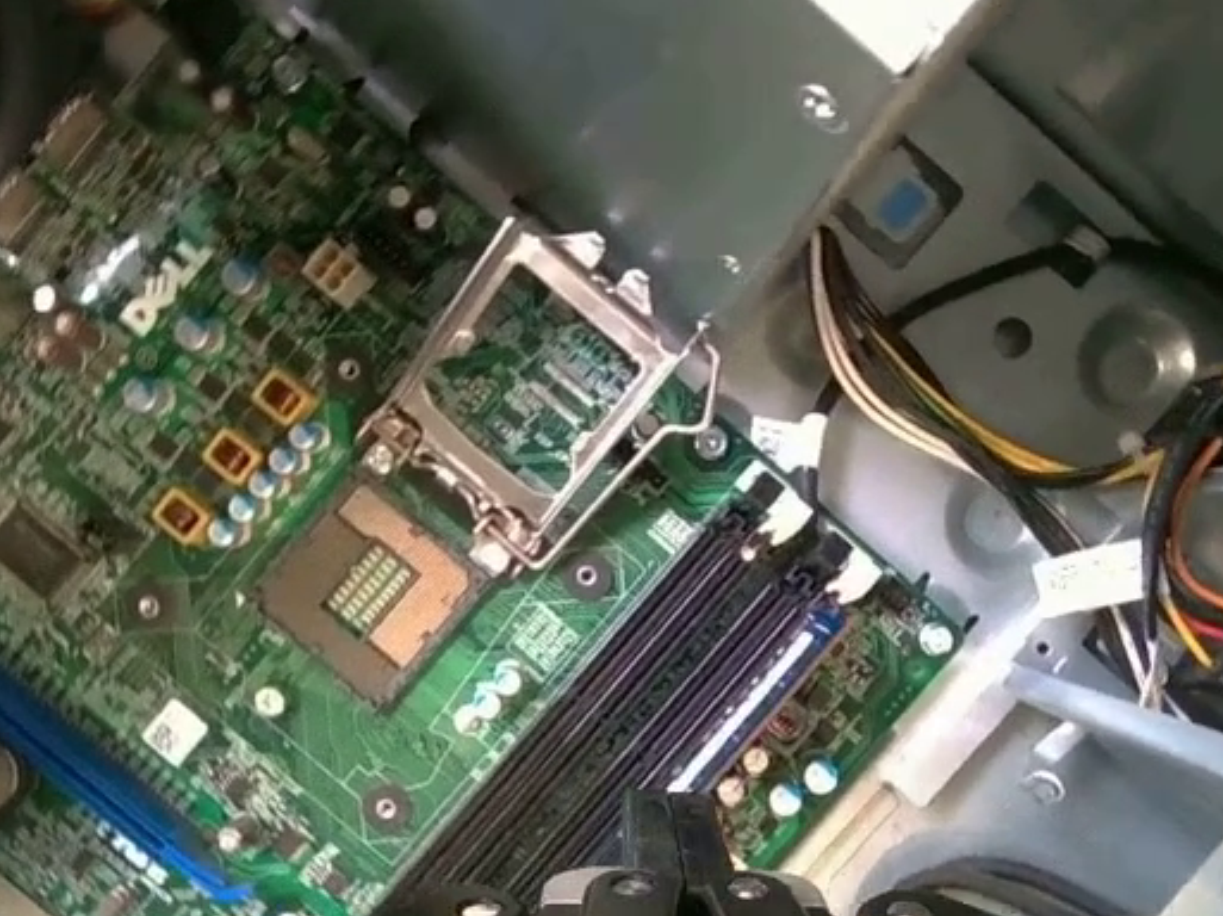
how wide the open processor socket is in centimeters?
4.1 centimeters
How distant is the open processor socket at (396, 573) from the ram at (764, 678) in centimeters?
9.0 centimeters
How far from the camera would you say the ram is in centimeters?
21.2 centimeters
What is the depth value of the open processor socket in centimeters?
22.6 centimeters
